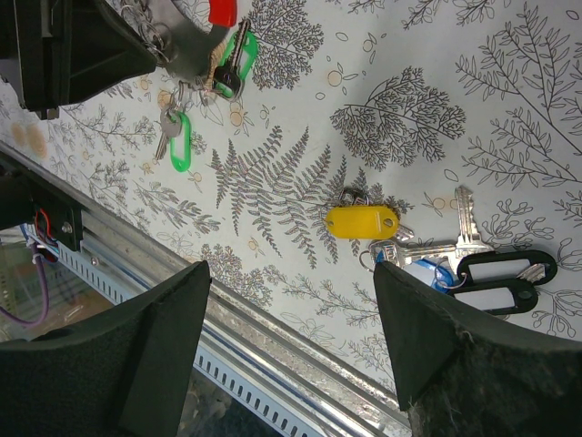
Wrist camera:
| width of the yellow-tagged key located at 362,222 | 2.2cm |
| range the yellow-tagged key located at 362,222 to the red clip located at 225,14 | 16.3cm |
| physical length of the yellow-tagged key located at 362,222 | 4.7cm |
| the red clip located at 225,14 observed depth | 23.1cm |
